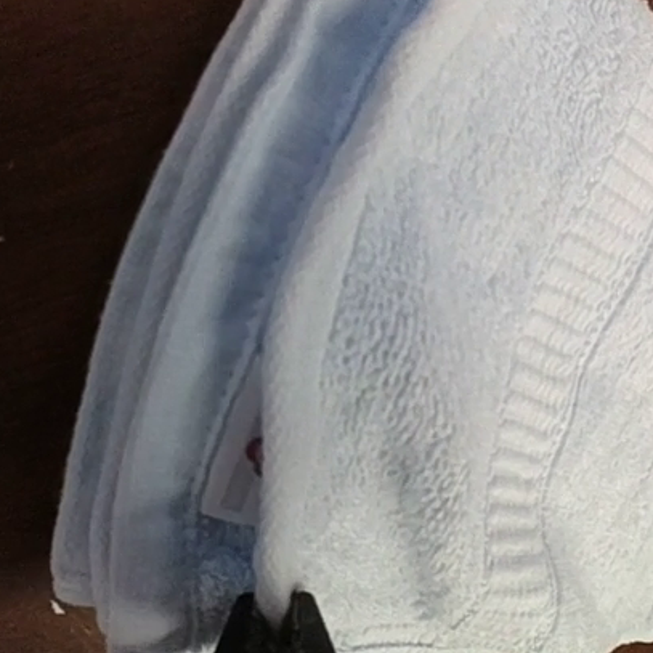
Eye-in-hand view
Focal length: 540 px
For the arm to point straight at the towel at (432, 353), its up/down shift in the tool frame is 1.7 in up.
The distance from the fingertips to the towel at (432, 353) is 2.3 in.
